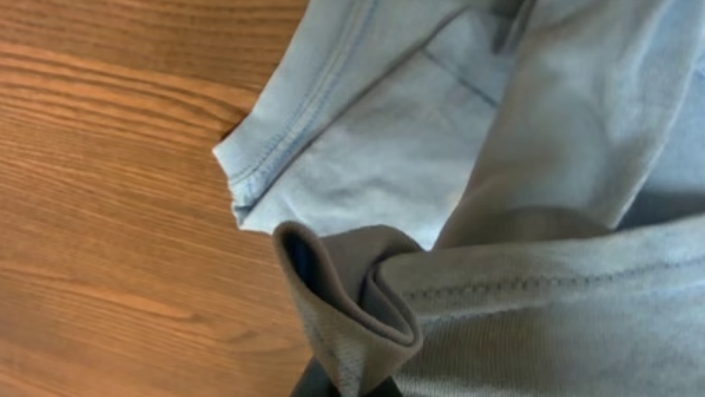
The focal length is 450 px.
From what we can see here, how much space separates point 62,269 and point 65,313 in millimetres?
56

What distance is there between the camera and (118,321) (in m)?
0.32

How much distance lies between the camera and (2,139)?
242mm

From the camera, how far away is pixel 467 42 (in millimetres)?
151

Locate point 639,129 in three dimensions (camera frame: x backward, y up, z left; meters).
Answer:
(-0.141, 0.022, -0.090)

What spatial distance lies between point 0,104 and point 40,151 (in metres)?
0.03

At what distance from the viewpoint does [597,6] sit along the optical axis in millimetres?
132

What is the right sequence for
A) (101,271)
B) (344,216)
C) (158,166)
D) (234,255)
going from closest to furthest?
(344,216) → (158,166) → (234,255) → (101,271)

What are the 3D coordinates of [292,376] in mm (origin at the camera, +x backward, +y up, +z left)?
(-301, -121, 41)

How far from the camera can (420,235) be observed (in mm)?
198

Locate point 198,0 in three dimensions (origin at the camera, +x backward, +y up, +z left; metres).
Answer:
(-0.170, 0.075, 0.058)

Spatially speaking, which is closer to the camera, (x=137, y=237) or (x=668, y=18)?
(x=668, y=18)

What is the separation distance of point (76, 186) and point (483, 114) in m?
0.22

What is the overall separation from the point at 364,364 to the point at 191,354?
284mm

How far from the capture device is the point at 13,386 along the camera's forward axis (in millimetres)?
450

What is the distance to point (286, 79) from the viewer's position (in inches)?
7.00

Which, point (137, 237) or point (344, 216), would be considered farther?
point (137, 237)

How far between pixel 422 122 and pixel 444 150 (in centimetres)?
1.4

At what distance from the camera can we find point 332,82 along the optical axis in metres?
0.17

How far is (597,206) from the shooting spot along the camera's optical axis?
146 mm

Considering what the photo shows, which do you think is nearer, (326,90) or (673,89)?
(673,89)

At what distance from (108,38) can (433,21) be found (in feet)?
0.45

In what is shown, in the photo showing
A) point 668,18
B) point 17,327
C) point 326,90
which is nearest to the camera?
point 668,18
